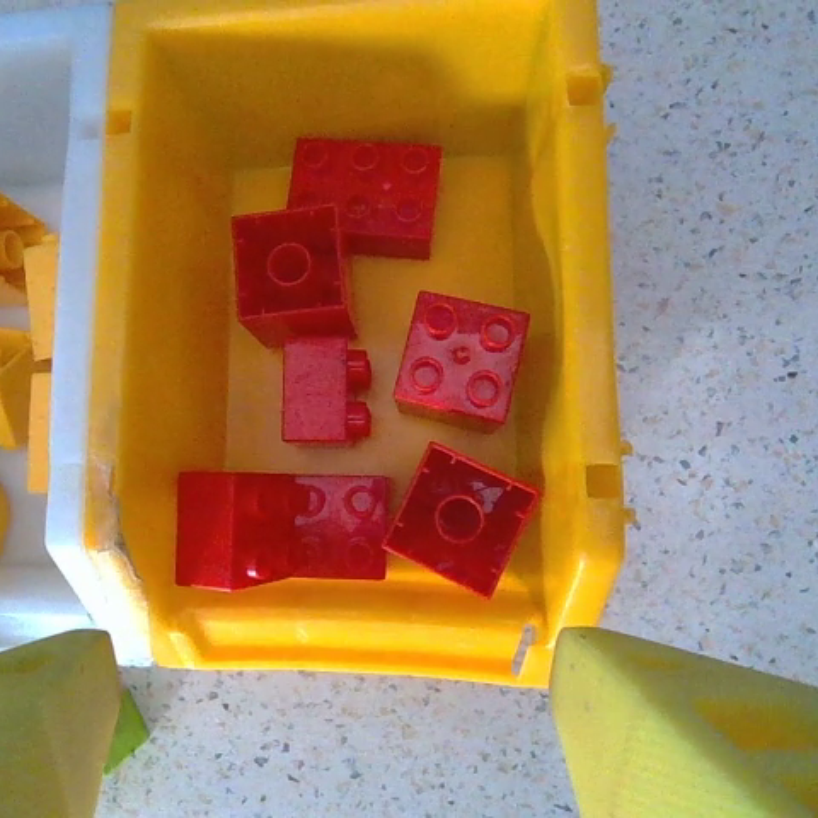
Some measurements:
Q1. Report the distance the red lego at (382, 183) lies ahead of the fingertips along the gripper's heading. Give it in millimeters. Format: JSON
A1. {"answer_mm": 154}

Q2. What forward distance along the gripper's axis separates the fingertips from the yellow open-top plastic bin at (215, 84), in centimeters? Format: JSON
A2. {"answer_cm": 14.2}

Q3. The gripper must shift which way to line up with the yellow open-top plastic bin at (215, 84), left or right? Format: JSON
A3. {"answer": "left"}

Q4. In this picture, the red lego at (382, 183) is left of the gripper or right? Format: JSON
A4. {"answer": "right"}

